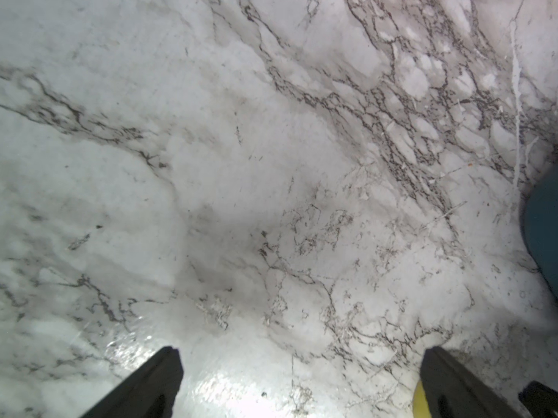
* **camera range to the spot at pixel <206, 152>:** 5.7 in.
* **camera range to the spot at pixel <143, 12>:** 5.7 in.
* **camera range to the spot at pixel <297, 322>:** 5.8 in.
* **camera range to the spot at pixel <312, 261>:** 5.9 in.
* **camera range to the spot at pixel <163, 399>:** 3.5 in.
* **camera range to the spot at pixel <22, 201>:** 5.1 in.
